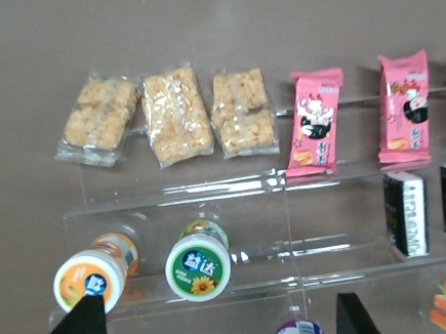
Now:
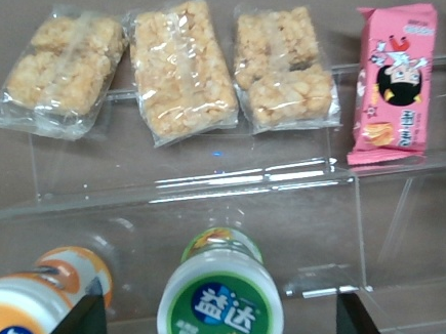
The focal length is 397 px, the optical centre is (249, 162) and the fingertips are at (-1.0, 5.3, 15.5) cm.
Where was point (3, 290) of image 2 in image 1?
[86, 256]
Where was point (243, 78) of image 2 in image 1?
[217, 121]
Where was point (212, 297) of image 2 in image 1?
[193, 257]
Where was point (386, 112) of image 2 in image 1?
[307, 143]
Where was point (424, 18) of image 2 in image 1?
[332, 81]
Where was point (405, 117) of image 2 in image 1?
[320, 146]
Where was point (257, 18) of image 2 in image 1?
[226, 78]
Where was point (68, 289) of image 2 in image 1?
[116, 256]
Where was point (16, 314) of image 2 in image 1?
[95, 267]
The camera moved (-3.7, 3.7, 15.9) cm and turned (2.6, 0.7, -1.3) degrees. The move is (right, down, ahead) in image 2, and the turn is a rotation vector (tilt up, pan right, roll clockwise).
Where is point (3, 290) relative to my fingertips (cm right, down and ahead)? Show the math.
In image 1: (86, 256)
Lens distortion: small
With the camera's turn undone = (86, 256) rotated by (-2.6, -0.7, 1.3) degrees = (76, 272)
Parallax in x = 76 − 3 = 73 px
Pixels from centre = 76 − 249 = -173 px
Depth = (focal length × move right − pixels from centre × move ahead) / parallax = (397 × (-3.7) − (-173) × 15.9) / 73 = (-1468.9 − (-2750.7)) / 73 = 1281.8 / 73 = 17.6 cm
Right of the camera ≈ -11.1 cm
Down from the camera ≈ 5.7 cm
Offset = (right, down, depth) − fingertips = (-11.1, 5.7, 17.6) − (-1.0, 5.3, 15.5) = (-10.1, 0.4, 2.1) cm
Between the fingers? no
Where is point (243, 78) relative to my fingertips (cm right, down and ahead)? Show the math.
In image 1: (217, 121)
Lens distortion: small
With the camera's turn undone = (217, 121) rotated by (-2.6, -0.7, 1.3) degrees = (213, 138)
Parallax in y = 138 − 78 = 60 px
Pixels from centre = 138 − 162 = -24 px
Depth = (focal length × move down − pixels from centre × move ahead) / parallax = (397 × 3.7 − (-24) × 15.9) / 60 = (1468.9 − (-381.6)) / 60 = 1850.5 / 60 = 30.8 cm
Right of the camera = (x − centre x) × depth / focal length = (243 − 249) × 30.8 / 397 = -0.5 cm
Down from the camera = (y − centre y) × depth / focal length = (78 − 162) × 30.8 / 397 = -6.5 cm
Offset = (right, down, depth) − fingertips = (-0.5, -6.5, 30.8) − (-1.0, 5.3, 15.5) = (0.5, -11.8, 15.3) cm
Between the fingers? no
